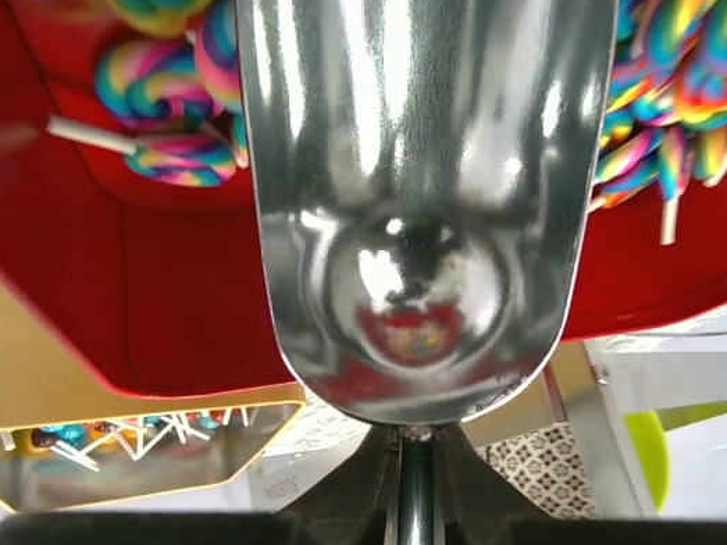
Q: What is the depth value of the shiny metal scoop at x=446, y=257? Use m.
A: about 0.108 metres
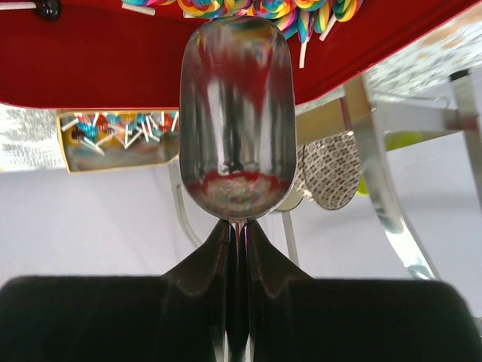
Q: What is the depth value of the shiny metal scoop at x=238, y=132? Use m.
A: about 0.121 metres
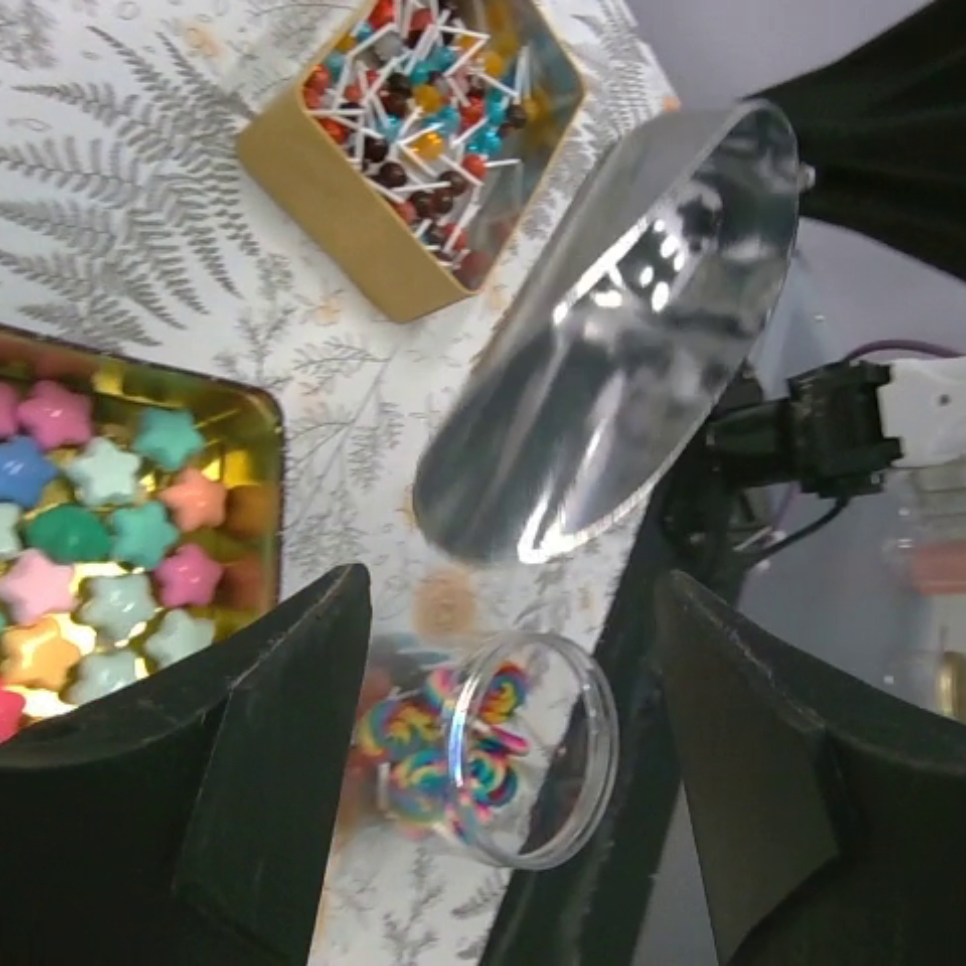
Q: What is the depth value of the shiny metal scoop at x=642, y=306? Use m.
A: about 0.163 metres
